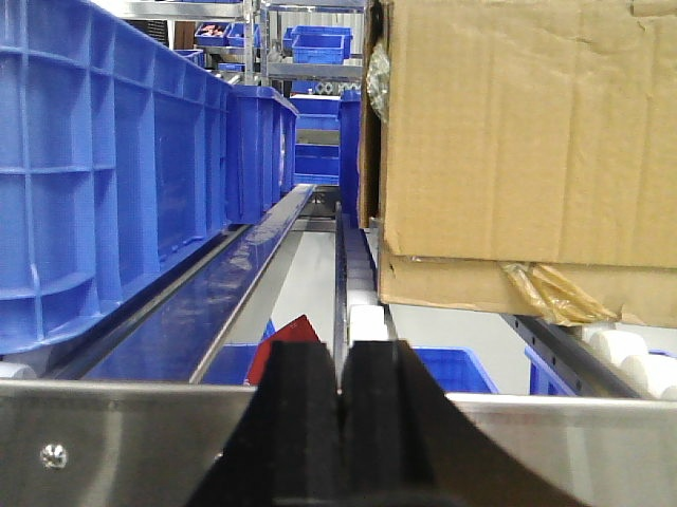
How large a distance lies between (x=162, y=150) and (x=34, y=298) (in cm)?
16.3

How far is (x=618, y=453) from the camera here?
0.211 m

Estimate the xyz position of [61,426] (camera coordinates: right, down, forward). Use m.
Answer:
(-0.105, 0.072, 0.199)

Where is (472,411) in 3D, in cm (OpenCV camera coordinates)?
(5.3, 6.9, 20.7)

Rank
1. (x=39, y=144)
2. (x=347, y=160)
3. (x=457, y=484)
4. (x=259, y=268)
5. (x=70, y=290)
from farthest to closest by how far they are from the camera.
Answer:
(x=347, y=160)
(x=259, y=268)
(x=70, y=290)
(x=39, y=144)
(x=457, y=484)

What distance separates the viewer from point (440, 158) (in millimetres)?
315

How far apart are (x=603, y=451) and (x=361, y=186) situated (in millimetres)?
207

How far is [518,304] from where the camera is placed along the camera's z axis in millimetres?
326

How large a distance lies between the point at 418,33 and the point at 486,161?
0.085m

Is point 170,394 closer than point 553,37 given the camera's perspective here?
Yes

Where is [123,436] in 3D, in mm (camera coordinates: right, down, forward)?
(-82, 76, 198)

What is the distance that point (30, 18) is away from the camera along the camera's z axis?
21.1cm

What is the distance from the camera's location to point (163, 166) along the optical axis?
38.3 centimetres

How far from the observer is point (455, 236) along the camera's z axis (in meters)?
0.320

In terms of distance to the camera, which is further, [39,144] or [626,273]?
[626,273]

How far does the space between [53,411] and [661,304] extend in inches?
12.76

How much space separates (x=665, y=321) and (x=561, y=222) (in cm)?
8.8

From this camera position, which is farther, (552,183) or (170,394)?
(552,183)

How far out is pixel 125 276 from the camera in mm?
321

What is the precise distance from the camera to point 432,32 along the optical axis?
0.304m

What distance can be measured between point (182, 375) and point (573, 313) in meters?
0.229

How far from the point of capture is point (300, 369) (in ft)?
0.325

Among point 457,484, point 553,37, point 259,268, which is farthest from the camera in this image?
point 259,268
